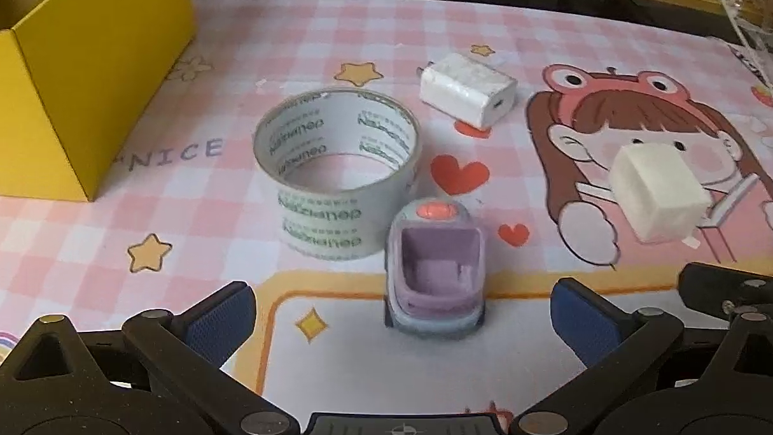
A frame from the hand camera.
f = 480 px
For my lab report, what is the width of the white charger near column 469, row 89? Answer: Around 2.5 inches across.
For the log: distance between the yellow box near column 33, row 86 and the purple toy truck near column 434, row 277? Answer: 8.5 inches
